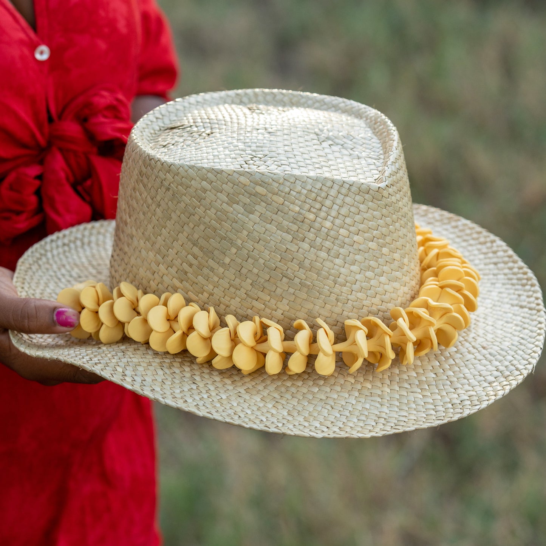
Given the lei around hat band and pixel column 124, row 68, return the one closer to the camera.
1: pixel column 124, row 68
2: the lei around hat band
2
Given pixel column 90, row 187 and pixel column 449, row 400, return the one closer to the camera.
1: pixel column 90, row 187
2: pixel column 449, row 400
2
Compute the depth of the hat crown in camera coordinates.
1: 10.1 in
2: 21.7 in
2
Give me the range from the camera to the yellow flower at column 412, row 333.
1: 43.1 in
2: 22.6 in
2
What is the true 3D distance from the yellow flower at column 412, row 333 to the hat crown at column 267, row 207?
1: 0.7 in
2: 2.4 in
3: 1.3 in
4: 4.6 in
4
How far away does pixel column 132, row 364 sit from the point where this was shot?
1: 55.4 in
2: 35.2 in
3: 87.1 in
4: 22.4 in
4
